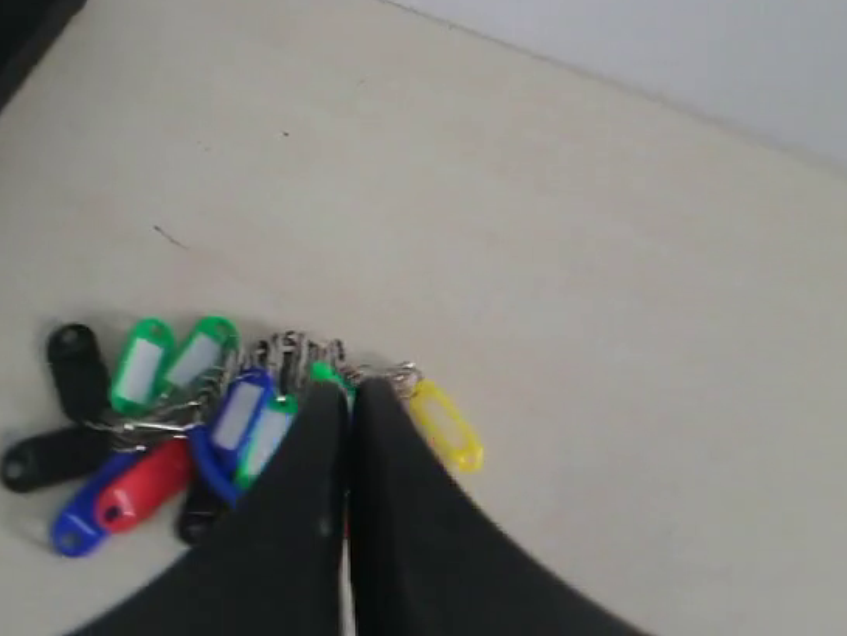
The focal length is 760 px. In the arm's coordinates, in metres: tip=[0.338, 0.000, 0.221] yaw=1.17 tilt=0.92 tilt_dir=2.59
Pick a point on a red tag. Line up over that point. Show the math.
Red tag: pixel (145, 484)
Where the gripper would land: (230, 603)
Gap right in the image ≈ -0.041 m
Gap up in the image ≈ 0.042 m
Image right, in the arm's axes = (cos(yaw), sin(yaw)) = (cos(1.17), sin(1.17)) = (0.390, 0.921)
Image up, in the arm's axes = (-sin(yaw), cos(yaw)) = (-0.921, 0.390)
Move = gap right · image right + gap up · image up = -0.041 · (0.390, 0.921) + 0.042 · (-0.921, 0.390) = (-0.055, -0.021) m
Target = tip + move = (0.338, 0.000) + (-0.055, -0.021) = (0.283, -0.021) m
Length of the move = √((-0.055)² + (-0.021)²) = 0.059 m
Lined up before moving (within 0.02 m)? 0.059 ≥ 0.02, so no
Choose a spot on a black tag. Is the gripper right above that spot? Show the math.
Black tag: pixel (73, 354)
Where the gripper would land: (230, 603)
Gap right in the image ≈ -0.081 m
Gap up in the image ≈ 0.098 m
Image right, in the arm's axes = (cos(yaw), sin(yaw)) = (cos(1.17), sin(1.17)) = (0.390, 0.921)
Image up, in the arm's axes = (-sin(yaw), cos(yaw)) = (-0.921, 0.390)
Move = gap right · image right + gap up · image up = -0.081 · (0.390, 0.921) + 0.098 · (-0.921, 0.390) = (-0.122, -0.036) m
Target = tip + move = (0.338, 0.000) + (-0.122, -0.036) = (0.216, -0.036) m
Length of the move = √((-0.122)² + (-0.036)²) = 0.127 m
Lined up (within 0.02 m)? 0.127 ≥ 0.02, so no
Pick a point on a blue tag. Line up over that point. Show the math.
Blue tag: pixel (238, 418)
Where the gripper would land: (230, 603)
Gap right in the image ≈ -0.005 m
Gap up in the image ≈ 0.071 m
Image right, in the arm's axes = (cos(yaw), sin(yaw)) = (cos(1.17), sin(1.17)) = (0.390, 0.921)
Image up, in the arm's axes = (-sin(yaw), cos(yaw)) = (-0.921, 0.390)
Move = gap right · image right + gap up · image up = -0.005 · (0.390, 0.921) + 0.071 · (-0.921, 0.390) = (-0.067, 0.023) m
Target = tip + move = (0.338, 0.000) + (-0.067, 0.023) = (0.271, 0.023) m
Length of the move = √((-0.067)² + 0.023²) = 0.071 m
Lined up before moving (within 0.02 m)? 0.071 ≥ 0.02, so no
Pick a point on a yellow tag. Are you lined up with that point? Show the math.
Yellow tag: pixel (445, 427)
Where the gripper would land: (230, 603)
Gap right in the image ≈ 0.100 m
Gap up in the image ≈ 0.082 m
Image right, in the arm's axes = (cos(yaw), sin(yaw)) = (cos(1.17), sin(1.17)) = (0.390, 0.921)
Image up, in the arm's axes = (-sin(yaw), cos(yaw)) = (-0.921, 0.390)
Move = gap right · image right + gap up · image up = 0.100 · (0.390, 0.921) + 0.082 · (-0.921, 0.390) = (-0.037, 0.124) m
Target = tip + move = (0.338, 0.000) + (-0.037, 0.124) = (0.301, 0.124) m
Length of the move = √((-0.037)² + 0.124²) = 0.129 m
Lined up (within 0.02 m)? 0.129 ≥ 0.02, so no
